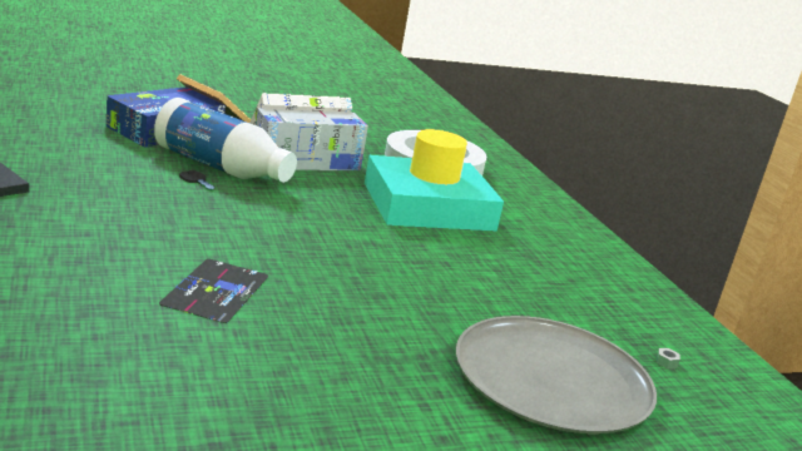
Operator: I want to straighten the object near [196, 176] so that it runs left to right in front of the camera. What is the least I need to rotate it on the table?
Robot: 45 deg
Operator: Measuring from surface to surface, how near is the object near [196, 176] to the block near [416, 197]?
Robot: 0.16 metres
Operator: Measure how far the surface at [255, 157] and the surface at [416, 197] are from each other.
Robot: 0.16 metres
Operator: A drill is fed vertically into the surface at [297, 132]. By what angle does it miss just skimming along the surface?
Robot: 0 deg
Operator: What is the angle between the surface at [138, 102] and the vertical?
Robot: 90 deg
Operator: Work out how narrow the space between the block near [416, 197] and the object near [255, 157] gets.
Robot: 0.08 metres
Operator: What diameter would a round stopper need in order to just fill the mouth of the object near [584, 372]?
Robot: 0.14 metres
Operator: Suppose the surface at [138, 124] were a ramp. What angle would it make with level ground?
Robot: 90 deg
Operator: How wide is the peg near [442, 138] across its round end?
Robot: 0.05 metres
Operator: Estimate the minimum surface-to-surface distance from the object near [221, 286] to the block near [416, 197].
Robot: 0.17 metres
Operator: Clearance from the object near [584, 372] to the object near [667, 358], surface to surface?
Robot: 0.03 metres
